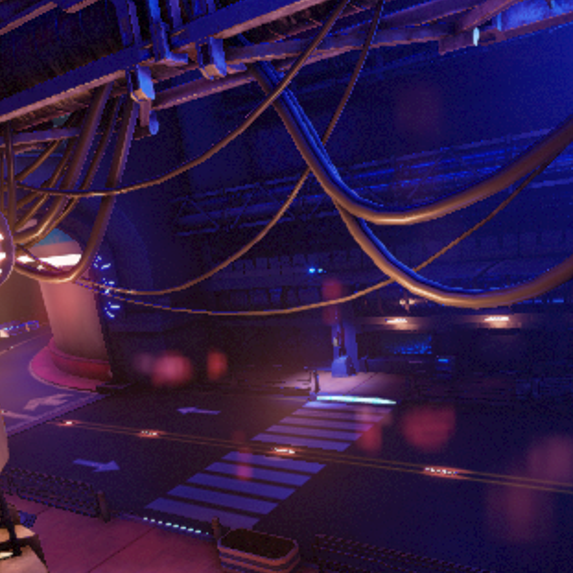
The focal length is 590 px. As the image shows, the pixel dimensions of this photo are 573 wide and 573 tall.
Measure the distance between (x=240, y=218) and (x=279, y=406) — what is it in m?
10.8

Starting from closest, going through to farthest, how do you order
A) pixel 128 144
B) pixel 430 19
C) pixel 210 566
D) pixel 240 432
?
pixel 430 19 → pixel 128 144 → pixel 210 566 → pixel 240 432

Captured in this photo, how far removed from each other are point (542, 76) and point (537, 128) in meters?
2.81

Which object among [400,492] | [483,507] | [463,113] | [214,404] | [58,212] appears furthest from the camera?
[463,113]

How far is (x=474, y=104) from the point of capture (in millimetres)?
38004

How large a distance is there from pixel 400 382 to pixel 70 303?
2383cm

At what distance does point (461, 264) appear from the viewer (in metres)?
26.8

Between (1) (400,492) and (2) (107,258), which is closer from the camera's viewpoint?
(1) (400,492)

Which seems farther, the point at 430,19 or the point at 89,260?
the point at 89,260

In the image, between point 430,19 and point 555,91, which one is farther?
point 555,91

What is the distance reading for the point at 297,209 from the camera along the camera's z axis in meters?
31.3

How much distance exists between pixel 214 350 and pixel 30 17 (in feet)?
101

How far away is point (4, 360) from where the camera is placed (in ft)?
174

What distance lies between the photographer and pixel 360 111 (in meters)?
34.7

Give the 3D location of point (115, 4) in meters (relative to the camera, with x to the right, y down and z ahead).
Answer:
(-1.90, -3.01, 7.19)

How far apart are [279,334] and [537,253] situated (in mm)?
15108

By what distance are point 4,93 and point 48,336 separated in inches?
2335

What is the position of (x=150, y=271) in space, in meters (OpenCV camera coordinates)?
(-7.83, -0.57, 34.44)

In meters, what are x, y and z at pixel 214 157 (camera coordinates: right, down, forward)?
(-4.33, -7.32, 37.34)

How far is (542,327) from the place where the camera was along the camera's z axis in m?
26.8

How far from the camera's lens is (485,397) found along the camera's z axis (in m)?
25.7

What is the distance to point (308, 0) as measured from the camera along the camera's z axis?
592cm

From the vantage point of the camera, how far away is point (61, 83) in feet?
25.8
